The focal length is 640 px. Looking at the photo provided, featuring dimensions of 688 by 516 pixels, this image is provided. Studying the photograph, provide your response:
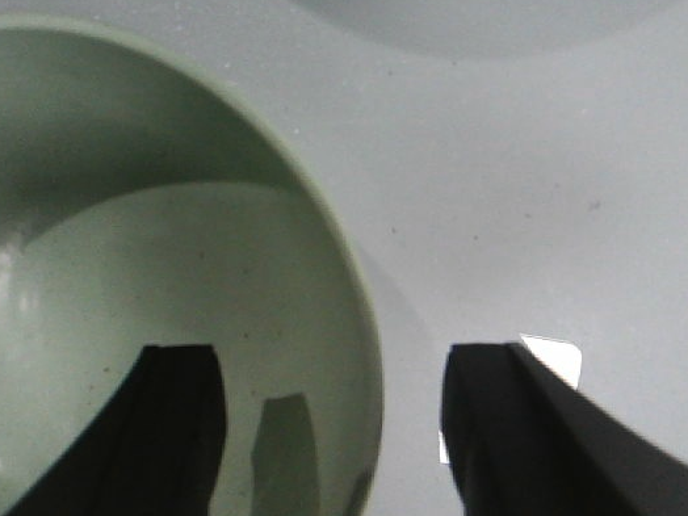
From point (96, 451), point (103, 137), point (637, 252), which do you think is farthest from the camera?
point (637, 252)

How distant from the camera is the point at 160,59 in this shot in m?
0.119

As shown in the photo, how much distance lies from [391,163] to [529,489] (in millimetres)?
100

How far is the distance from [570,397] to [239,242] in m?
0.093

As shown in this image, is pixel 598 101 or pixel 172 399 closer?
pixel 172 399

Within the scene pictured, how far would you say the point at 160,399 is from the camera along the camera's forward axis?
9.5cm

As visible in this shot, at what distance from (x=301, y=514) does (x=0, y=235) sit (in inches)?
4.00

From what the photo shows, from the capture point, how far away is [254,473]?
0.528 ft

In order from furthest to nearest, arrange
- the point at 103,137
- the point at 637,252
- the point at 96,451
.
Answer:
the point at 637,252 > the point at 103,137 > the point at 96,451

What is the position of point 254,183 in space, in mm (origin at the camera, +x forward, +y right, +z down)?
(154, -22, -18)

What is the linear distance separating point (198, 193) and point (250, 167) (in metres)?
0.018

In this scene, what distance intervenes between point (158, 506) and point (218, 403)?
0.028m

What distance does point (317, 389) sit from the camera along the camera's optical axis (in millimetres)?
158

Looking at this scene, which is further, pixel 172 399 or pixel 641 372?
pixel 641 372

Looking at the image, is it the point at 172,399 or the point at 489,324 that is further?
the point at 489,324

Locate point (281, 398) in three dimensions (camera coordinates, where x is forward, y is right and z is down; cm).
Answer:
(16.0, -1.5, 3.4)

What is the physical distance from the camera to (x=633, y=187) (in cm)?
16.5

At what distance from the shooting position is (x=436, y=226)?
17.0 cm

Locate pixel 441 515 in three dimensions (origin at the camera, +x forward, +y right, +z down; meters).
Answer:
(0.182, 0.026, 0.069)

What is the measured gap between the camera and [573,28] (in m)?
0.160

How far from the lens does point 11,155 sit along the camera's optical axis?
14.6 cm

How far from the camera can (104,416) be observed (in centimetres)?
9.1
